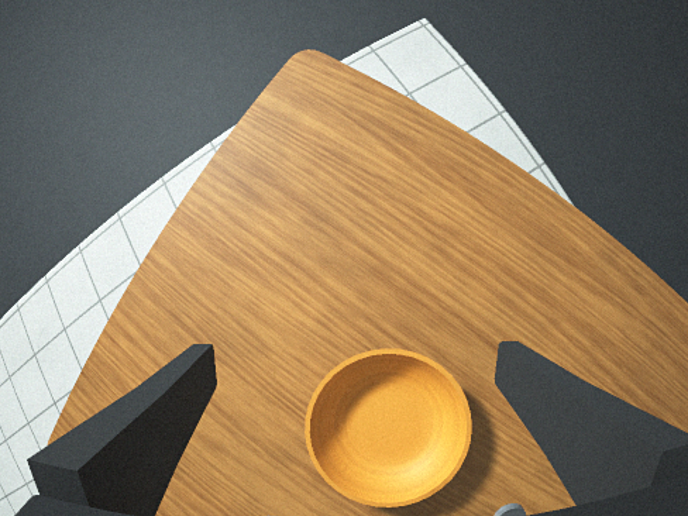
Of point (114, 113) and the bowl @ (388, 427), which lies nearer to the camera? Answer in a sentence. The closer one is the bowl @ (388, 427).
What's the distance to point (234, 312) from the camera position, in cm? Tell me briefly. Somewhere near 27.6 centimetres.
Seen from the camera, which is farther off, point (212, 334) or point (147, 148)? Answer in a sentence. It's point (147, 148).
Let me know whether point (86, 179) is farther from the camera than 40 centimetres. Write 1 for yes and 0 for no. 1
